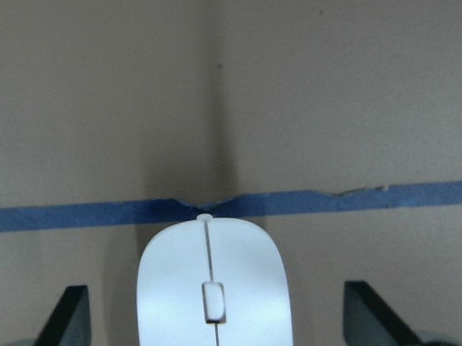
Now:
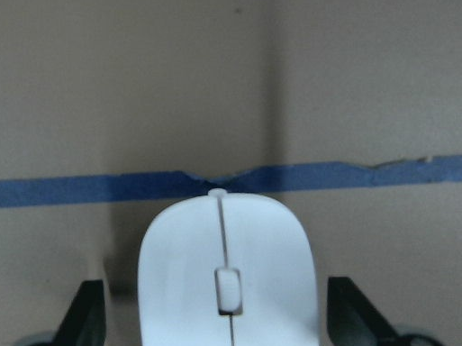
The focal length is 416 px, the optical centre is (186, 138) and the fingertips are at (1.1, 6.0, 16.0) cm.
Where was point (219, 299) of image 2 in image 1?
[206, 310]
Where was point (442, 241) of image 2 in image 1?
[402, 259]
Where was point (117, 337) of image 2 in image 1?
out of view
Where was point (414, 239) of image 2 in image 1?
[377, 257]
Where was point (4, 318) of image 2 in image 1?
[19, 328]
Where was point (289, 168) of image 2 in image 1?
[266, 196]
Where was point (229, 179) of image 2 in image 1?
[214, 206]
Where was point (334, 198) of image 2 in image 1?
[305, 221]
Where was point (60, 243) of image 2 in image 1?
[69, 262]
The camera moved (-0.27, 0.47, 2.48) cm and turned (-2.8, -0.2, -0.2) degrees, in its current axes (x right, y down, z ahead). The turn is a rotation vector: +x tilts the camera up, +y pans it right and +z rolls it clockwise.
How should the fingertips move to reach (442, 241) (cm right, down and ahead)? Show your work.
Match in image 1: (402, 259)
Lens distortion: small
Without the rotation = (402, 259) rotated by (2.8, 0.2, 0.2) degrees = (401, 238)
Parallax in x = 401 - 442 = -41 px
Pixels from centre = 401 - 186 = 215 px
Depth = (focal length · move right - pixels from centre · move ahead) / parallax = (416 · (-0.27) - 215 · 2.48) / (-41) = (-112.32 - 533.2) / (-41) = -645.52 / (-41) = 15.7 cm
Right of the camera = (x - centre x) · depth / focal length = (442 - 186) · 15.7 / 416 = 9.7 cm
Down from the camera = (y - centre y) · depth / focal length = (241 - 138) · 15.7 / 416 = 3.9 cm
From the fingertips = (right, down, depth) - fingertips = (9.7, 3.9, 15.7) - (1.1, 6.0, 16.0) = (8.6, -2.1, -0.3) cm
Between the fingers? no
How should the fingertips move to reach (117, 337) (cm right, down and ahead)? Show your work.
Match in image 1: out of view, so can't triangulate
Depth ≈ 15.7 cm
Right of the camera = (x - centre x) · depth / focal length = (117 - 186) · 15.7 / 416 = -2.6 cm
Down from the camera = (y - centre y) · depth / focal length = (337 - 138) · 15.7 / 416 = 7.5 cm
From the fingertips = (right, down, depth) - fingertips = (-2.6, 7.5, 15.7) - (1.1, 6.0, 16.0) = (-3.7, 1.5, -0.3) cm
Between the fingers? maybe
